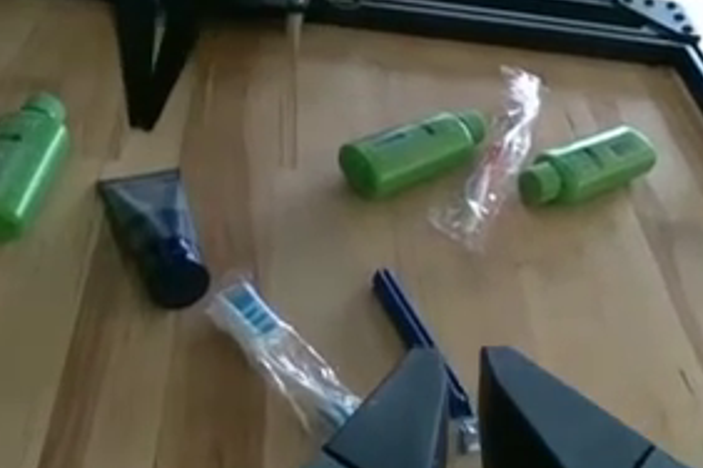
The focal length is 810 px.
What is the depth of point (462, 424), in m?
0.363
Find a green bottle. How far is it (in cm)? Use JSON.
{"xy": [11, 163], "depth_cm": 40.2}
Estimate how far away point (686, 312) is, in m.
0.448
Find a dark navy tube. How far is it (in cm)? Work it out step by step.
Pixel: (155, 237)
Endpoints: (121, 250), (195, 229)
Span in pixels = √((195 − 121)² + (250 − 229)²) = 77 px
True span ≈ 3.7 cm
Depth = focal length × true span / span in pixels = 810 × 3.7 / 77 = 38.9 cm
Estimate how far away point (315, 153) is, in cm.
49.2
